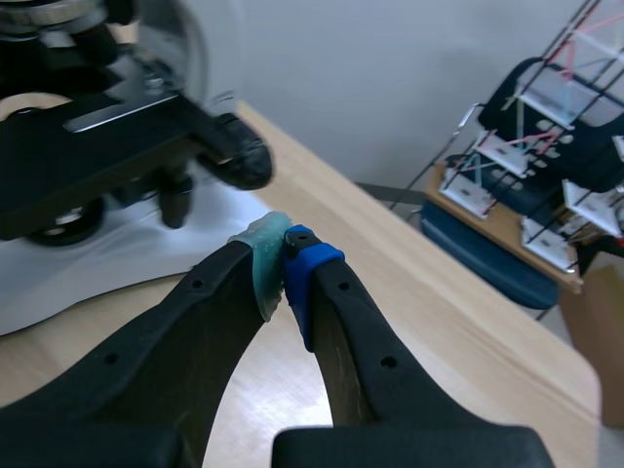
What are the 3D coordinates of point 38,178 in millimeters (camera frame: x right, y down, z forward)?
(-136, -26, 183)

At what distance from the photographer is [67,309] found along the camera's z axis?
1.061 ft

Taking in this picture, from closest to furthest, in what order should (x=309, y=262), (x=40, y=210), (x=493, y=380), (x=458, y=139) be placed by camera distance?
(x=309, y=262)
(x=40, y=210)
(x=493, y=380)
(x=458, y=139)

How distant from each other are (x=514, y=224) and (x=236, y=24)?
1094mm

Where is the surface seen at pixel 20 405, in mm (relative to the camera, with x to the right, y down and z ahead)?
(-43, 25, 54)

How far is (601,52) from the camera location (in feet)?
2.920

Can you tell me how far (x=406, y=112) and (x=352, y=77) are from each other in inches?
9.70

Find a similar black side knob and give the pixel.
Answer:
(239, 157)

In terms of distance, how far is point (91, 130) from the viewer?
21.0cm

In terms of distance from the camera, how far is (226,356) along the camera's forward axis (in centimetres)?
9.7

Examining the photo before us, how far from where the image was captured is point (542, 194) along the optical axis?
1.208 m

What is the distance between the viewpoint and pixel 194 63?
0.870ft

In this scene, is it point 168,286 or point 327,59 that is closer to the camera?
point 168,286

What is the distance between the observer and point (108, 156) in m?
0.204

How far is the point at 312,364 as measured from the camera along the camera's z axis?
0.371m

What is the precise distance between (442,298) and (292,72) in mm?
927

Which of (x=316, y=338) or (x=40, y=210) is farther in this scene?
(x=40, y=210)

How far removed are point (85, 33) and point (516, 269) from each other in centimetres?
109.3
